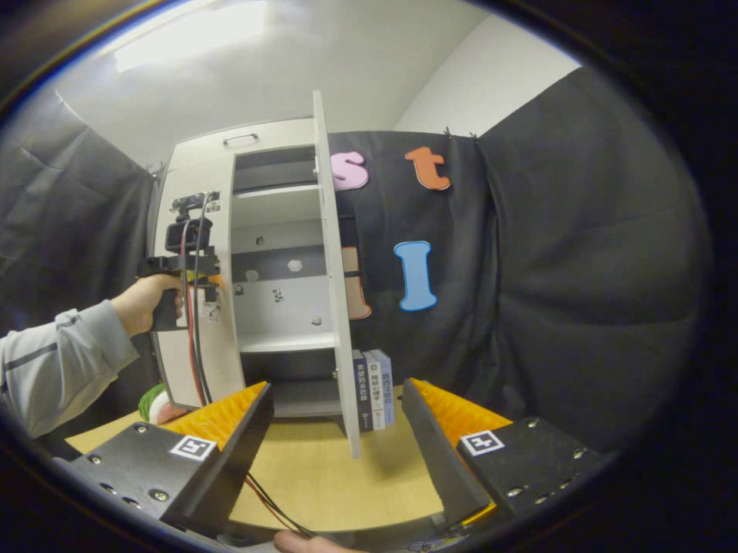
How far does the spot at pixel (371, 353) lie from the point of view of this shot?
Options: 38 cm | 77 cm

77 cm

What's the range from the camera to the shoe cabinet at (204, 157)?
Options: 5 cm | 25 cm | 11 cm | 53 cm

53 cm

Check whether the spot at pixel (275, 217) lies at a greater depth than the spot at pixel (294, 106).
Options: Yes | No

No

the spot at pixel (297, 396) or the spot at pixel (516, 141) nearer to camera
Options: the spot at pixel (297, 396) | the spot at pixel (516, 141)

the spot at pixel (297, 396)

the depth at the spot at pixel (337, 412)?
Options: 123 cm | 59 cm | 28 cm

59 cm

What's the distance from my viewpoint to the spot at pixel (337, 422)?
Options: 102 cm | 66 cm | 156 cm

66 cm

What's the length of the vector from the shoe cabinet at (204, 157) to the spot at pixel (294, 106)?
Options: 687 cm | 68 cm | 148 cm | 318 cm

148 cm

